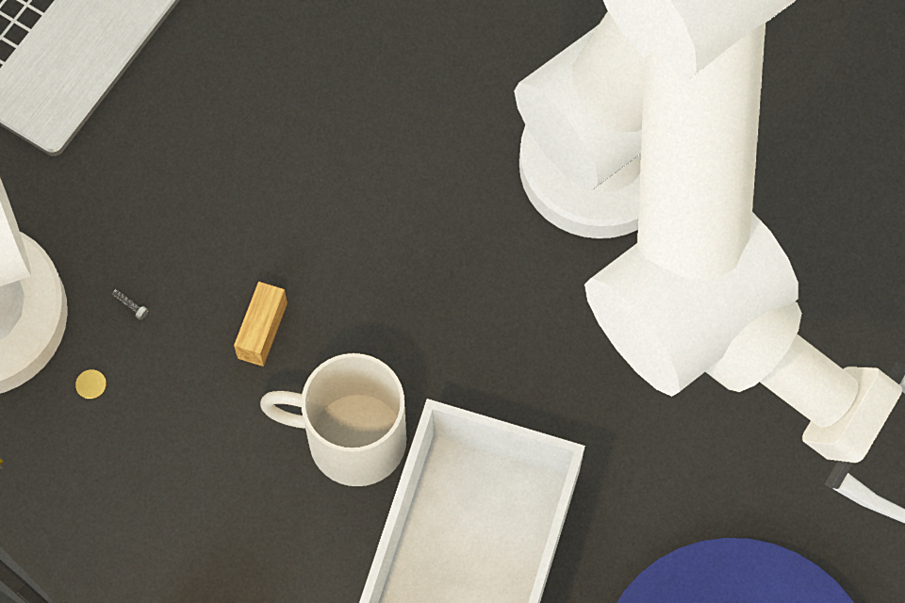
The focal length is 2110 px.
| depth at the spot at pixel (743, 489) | 5.6 feet |
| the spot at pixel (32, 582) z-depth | 5.1 feet |
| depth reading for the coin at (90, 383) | 5.7 feet |
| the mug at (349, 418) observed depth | 5.7 feet |
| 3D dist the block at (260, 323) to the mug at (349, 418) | 0.3 feet |
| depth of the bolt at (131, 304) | 5.8 feet |
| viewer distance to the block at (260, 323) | 5.7 feet |
